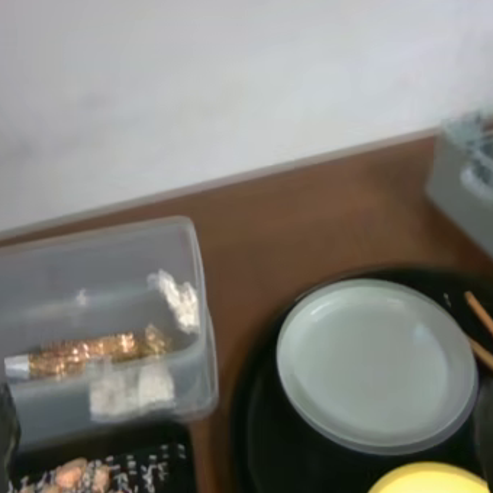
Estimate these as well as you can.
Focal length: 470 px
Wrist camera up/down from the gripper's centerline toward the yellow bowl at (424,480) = down
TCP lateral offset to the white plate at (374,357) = 128 mm right
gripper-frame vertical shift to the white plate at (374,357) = 245 mm down
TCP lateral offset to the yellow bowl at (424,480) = 132 mm right
